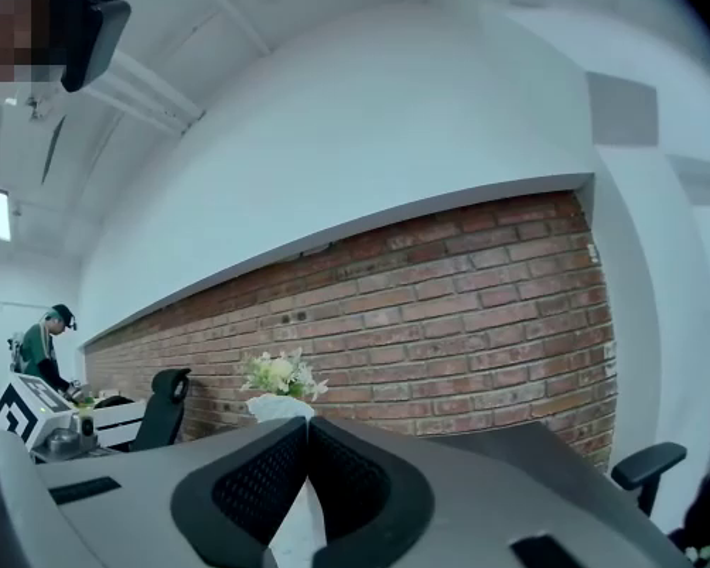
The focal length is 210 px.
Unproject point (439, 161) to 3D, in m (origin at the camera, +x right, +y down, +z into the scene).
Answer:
(0.254, -0.359, 0.596)

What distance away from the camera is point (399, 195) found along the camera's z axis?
606 millimetres

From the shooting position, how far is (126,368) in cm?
108.5

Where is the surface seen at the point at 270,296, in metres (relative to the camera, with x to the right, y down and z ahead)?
(-0.335, 0.044, 0.808)

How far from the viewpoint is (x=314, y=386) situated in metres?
0.526

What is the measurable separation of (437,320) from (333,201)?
48.3 cm

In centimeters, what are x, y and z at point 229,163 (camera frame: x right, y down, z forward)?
(-56.5, -60.2, 85.6)

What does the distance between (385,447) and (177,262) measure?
3.877 feet

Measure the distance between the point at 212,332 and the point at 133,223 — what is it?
1297 millimetres

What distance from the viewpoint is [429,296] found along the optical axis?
66.2cm

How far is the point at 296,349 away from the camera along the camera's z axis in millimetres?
734

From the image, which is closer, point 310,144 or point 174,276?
point 310,144

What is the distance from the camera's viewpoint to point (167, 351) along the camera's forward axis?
938mm

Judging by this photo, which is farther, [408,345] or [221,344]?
[221,344]

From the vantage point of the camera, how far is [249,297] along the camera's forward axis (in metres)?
0.834

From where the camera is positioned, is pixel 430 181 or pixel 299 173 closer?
pixel 430 181

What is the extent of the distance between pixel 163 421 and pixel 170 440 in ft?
0.417

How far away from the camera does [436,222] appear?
70.2 centimetres

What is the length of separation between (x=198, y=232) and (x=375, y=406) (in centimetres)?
104.0

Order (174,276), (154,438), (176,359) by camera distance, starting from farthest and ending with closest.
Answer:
(176,359) → (174,276) → (154,438)

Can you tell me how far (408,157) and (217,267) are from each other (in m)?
0.785

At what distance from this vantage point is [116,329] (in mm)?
1219

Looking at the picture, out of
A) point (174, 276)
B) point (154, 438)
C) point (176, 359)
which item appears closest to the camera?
point (154, 438)
